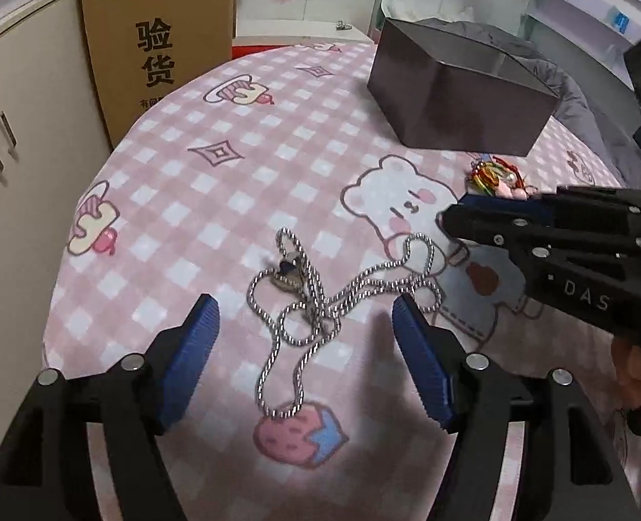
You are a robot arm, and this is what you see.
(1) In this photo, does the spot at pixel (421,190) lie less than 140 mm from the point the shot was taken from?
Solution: no
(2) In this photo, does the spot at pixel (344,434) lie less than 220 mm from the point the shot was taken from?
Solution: yes
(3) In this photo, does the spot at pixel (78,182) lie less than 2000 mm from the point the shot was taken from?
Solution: yes
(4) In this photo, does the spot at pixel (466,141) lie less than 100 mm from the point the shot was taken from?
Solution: no
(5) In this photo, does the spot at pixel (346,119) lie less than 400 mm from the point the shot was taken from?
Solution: yes
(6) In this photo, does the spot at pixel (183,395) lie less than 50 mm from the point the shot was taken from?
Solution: no
